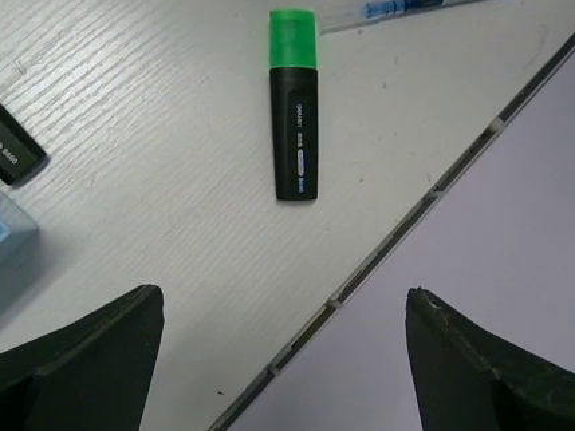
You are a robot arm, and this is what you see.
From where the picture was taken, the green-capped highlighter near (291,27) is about 28.6 centimetres away.
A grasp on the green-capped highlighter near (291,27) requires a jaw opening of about 2.5 centimetres.
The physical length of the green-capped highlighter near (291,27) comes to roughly 10.4 centimetres.
